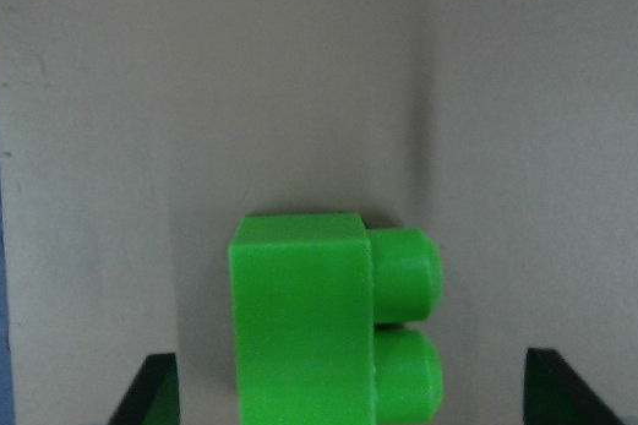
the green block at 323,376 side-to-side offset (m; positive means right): -0.007
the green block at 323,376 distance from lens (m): 0.151
